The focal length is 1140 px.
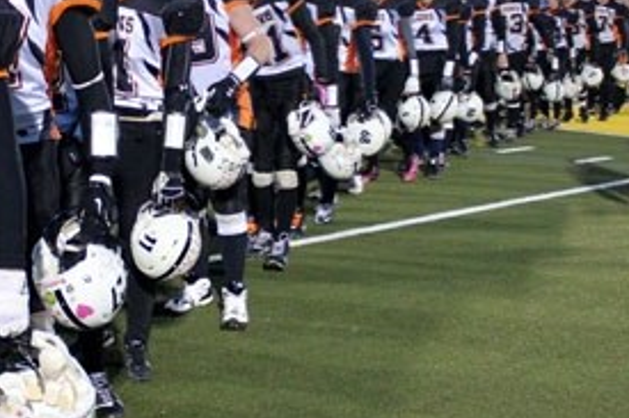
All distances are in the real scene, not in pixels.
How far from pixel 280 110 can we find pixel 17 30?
5023 millimetres

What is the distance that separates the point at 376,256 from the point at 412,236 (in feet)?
2.89

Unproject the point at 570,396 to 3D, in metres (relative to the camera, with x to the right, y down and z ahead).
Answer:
(1.17, 0.86, 5.39)

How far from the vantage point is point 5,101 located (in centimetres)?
306

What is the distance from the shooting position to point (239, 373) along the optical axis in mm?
5613

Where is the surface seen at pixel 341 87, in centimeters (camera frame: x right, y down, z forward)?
(27, -121, 1131)

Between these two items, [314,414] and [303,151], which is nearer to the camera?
[314,414]

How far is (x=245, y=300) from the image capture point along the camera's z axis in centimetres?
670

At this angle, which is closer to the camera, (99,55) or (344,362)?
(99,55)

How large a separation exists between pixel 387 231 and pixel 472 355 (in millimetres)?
3376

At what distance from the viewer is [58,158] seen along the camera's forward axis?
4.57 metres

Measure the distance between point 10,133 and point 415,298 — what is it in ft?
14.3

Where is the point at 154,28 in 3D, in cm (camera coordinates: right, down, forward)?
(-77, -87, 538)

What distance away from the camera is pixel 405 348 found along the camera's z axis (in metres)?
6.03

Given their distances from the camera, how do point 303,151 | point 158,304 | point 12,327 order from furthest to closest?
point 303,151
point 158,304
point 12,327

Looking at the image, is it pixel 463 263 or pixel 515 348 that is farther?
pixel 463 263

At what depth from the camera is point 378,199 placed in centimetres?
1099

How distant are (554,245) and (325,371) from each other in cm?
364

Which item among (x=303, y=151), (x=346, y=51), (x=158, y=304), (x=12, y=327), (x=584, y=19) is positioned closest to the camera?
(x=12, y=327)

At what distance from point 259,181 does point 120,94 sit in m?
2.84

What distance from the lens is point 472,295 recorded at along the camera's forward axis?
7.17 meters

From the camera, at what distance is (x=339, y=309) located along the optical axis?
6.81 m

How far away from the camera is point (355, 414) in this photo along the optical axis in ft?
16.6
